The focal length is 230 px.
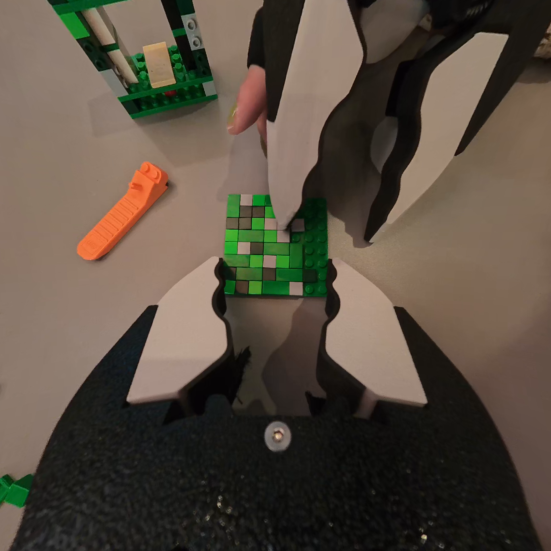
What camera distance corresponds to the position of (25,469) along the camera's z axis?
123 millimetres

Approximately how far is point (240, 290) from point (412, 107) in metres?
0.12

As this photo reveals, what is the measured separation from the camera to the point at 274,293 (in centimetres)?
13.5

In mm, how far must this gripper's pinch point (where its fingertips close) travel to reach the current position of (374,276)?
63

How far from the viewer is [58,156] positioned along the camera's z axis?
0.16 metres

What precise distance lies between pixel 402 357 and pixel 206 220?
13.2cm

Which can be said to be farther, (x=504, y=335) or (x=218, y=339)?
(x=504, y=335)

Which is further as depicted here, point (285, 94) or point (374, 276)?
point (374, 276)

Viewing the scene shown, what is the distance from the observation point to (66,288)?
5.63 inches

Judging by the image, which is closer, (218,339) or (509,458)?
(509,458)

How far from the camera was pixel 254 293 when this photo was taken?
13.6cm

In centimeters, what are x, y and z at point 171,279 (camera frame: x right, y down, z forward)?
(-6.5, 0.3, 14.4)

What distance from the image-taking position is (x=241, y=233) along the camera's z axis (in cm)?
14.4

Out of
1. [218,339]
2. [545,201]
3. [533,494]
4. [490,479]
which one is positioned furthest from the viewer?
[545,201]

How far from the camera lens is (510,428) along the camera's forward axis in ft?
0.41

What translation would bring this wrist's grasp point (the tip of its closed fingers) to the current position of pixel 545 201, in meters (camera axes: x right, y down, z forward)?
(0.179, -0.040, 0.009)

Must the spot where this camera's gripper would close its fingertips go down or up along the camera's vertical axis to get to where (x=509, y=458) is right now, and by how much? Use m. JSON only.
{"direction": "down", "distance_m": 0.049}

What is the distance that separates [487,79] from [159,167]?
0.555ft

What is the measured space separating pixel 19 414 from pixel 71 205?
0.13 m

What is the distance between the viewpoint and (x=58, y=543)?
3.7cm

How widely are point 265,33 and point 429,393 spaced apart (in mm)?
125

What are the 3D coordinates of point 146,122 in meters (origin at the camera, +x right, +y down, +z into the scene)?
(-0.093, -0.111, 0.167)

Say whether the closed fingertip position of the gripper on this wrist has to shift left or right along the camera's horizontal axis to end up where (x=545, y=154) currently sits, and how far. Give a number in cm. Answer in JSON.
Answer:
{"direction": "right", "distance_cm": 18.6}

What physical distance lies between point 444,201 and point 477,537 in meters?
0.17

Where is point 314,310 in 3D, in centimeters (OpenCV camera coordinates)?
(2.4, 2.1, 14.0)

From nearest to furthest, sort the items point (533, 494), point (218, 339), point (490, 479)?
point (490, 479) → point (218, 339) → point (533, 494)

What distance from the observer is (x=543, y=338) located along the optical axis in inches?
5.35
